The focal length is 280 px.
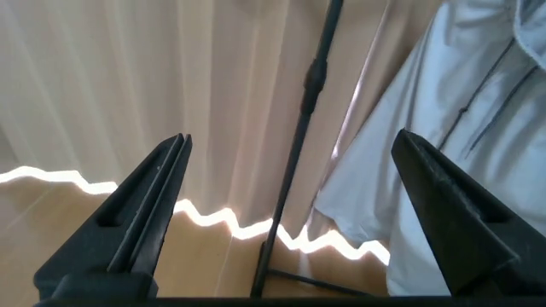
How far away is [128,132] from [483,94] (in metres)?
0.945

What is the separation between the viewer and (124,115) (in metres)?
0.869

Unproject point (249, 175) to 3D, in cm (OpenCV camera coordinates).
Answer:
(-6.9, 7.4, 92.4)

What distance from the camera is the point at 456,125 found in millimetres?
498

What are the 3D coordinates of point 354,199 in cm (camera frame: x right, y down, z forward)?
(22.4, 12.5, 73.4)

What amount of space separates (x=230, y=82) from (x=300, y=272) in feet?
2.316

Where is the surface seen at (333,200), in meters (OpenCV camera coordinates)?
(0.177, 0.133, 0.766)

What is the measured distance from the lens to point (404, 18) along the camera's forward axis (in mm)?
553

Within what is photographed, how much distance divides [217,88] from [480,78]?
57.6cm

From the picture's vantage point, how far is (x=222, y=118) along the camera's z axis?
807 millimetres

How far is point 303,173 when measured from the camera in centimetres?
87.9

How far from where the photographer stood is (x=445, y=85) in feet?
1.663

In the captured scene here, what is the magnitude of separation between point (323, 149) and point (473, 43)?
429mm

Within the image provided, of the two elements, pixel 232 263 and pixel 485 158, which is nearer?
pixel 485 158

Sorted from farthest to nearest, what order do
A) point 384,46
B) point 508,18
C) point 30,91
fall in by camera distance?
point 30,91
point 384,46
point 508,18

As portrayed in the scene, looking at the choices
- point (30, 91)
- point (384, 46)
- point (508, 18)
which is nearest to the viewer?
point (508, 18)

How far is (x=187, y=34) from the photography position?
667 millimetres

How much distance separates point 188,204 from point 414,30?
938 mm

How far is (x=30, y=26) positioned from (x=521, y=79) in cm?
107.9

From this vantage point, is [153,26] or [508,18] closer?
[508,18]

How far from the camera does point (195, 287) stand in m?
0.921

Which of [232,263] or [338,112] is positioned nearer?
[338,112]

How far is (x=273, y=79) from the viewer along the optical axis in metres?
0.692
